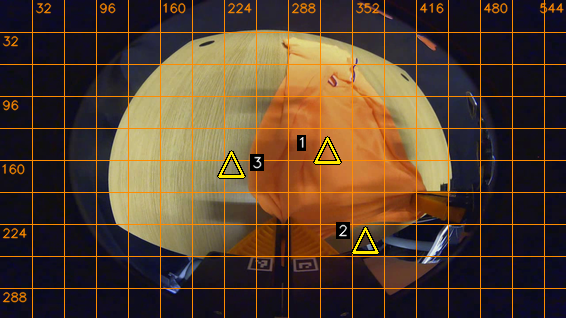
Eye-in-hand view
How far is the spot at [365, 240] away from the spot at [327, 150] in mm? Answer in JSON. {"estimate_mm": 184}
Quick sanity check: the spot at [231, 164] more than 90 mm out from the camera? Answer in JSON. {"estimate": true}
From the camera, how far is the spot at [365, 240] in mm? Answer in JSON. {"estimate_mm": 172}
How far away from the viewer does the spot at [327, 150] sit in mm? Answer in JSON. {"estimate_mm": 184}
